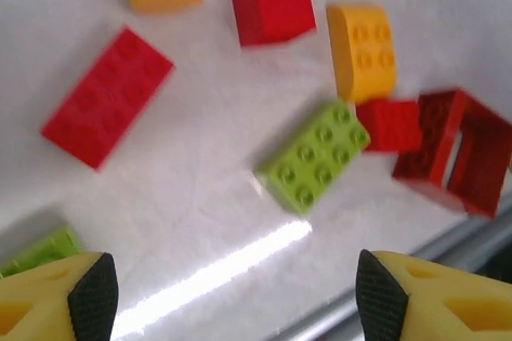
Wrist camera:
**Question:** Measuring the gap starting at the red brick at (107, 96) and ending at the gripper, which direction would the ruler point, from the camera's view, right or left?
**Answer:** right

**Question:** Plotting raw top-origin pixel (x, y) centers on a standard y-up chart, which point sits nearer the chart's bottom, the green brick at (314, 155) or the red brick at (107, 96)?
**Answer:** the red brick

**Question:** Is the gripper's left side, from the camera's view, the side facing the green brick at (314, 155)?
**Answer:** no

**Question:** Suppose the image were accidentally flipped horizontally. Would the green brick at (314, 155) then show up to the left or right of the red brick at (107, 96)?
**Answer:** left

